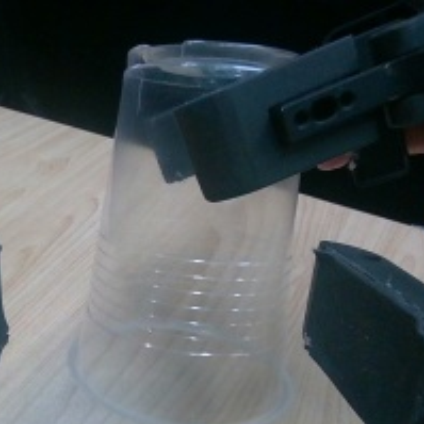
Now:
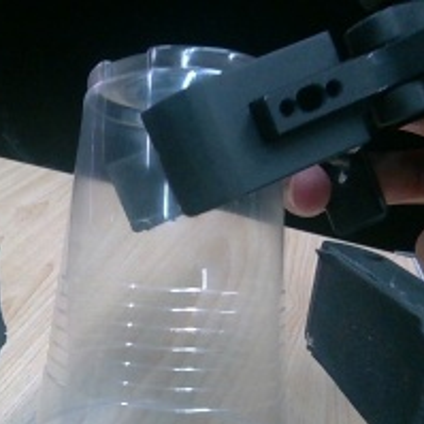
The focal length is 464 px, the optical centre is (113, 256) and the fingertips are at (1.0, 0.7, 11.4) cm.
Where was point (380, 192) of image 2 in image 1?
[405, 151]
